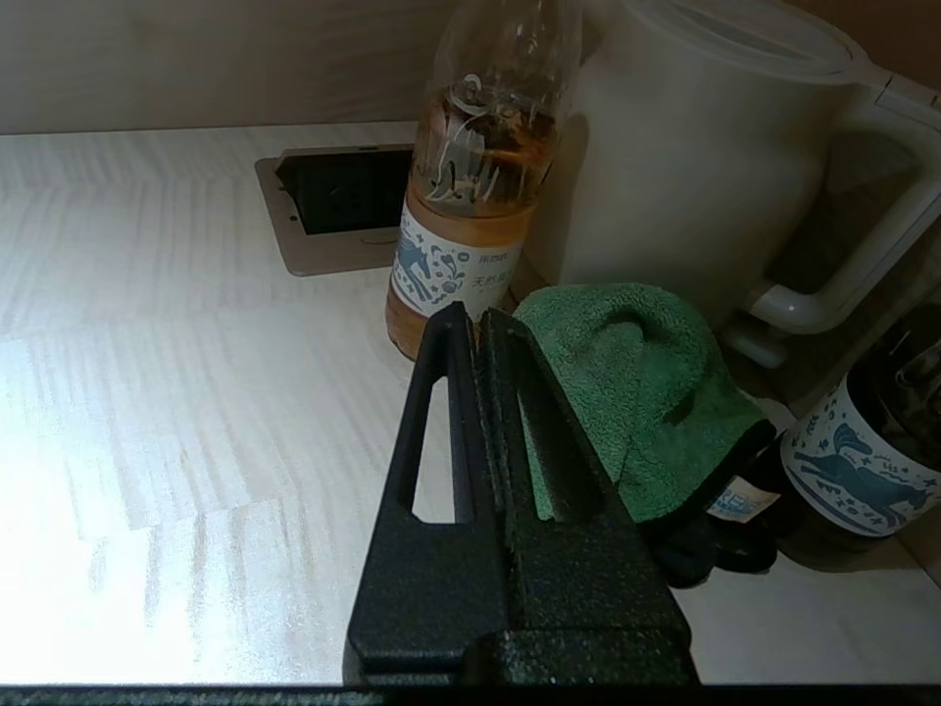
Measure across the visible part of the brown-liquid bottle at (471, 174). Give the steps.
Real size ~ 6.2 cm
Edges: (413, 160), (540, 191)
Size in pixels = sqrt((540 - 413)**2 + (191 - 160)**2) = 131 px
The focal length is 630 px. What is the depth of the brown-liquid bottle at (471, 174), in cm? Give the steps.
Depth = focal length * real size / size in pixels = 630 * 6.2 / 131 = 29.8 cm
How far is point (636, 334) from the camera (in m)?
0.304
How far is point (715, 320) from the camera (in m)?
0.347
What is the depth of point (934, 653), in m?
0.297
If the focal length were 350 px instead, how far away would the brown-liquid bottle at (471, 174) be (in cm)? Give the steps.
Depth = focal length * real size / size in pixels = 350 * 6.2 / 131 = 16.6 cm
